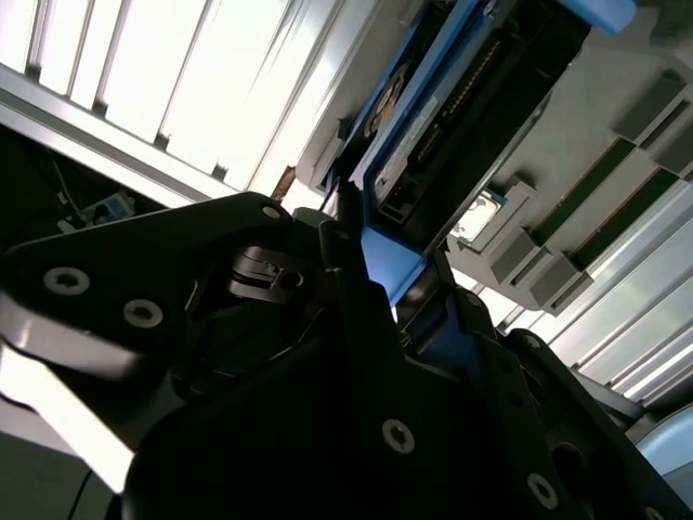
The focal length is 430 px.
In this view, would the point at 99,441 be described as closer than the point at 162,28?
Yes

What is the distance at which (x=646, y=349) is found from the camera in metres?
0.341

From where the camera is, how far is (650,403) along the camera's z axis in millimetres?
370

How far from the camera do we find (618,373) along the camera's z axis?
355mm

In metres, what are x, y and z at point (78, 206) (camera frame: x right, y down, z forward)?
(-0.747, -0.144, 1.191)

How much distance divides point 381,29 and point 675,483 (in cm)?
44.1

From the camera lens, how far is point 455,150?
0.106m

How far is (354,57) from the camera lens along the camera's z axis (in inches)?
9.42

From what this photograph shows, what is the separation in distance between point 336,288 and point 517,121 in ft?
0.189

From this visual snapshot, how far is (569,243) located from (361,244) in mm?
228

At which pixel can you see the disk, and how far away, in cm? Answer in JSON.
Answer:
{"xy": [433, 119], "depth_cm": 10.7}

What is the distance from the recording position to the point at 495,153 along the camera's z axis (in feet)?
0.340

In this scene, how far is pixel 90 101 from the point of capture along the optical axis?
256 millimetres

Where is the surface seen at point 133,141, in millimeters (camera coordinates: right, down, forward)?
(-133, -73, 268)

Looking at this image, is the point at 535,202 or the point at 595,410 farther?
the point at 535,202

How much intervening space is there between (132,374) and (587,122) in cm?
27.2

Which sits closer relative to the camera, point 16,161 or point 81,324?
point 81,324

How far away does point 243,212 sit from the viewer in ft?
0.336
